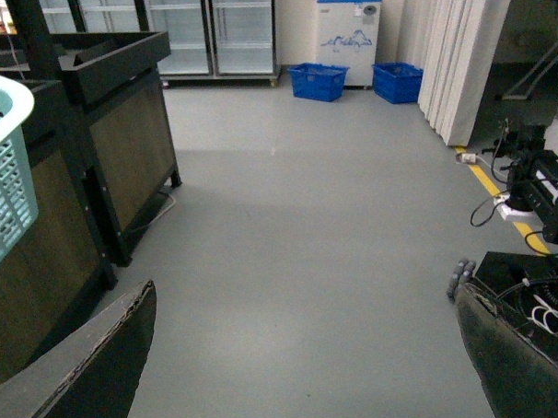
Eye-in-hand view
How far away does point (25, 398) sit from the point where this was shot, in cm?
6.0

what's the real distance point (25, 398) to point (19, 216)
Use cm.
45.3

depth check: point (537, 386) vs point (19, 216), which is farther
point (19, 216)

